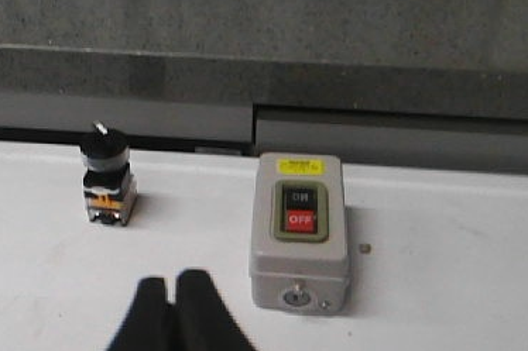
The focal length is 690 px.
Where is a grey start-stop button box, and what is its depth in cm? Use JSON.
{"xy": [300, 237], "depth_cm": 41.6}
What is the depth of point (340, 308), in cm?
42.9
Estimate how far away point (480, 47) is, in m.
0.50
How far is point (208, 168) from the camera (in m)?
0.56
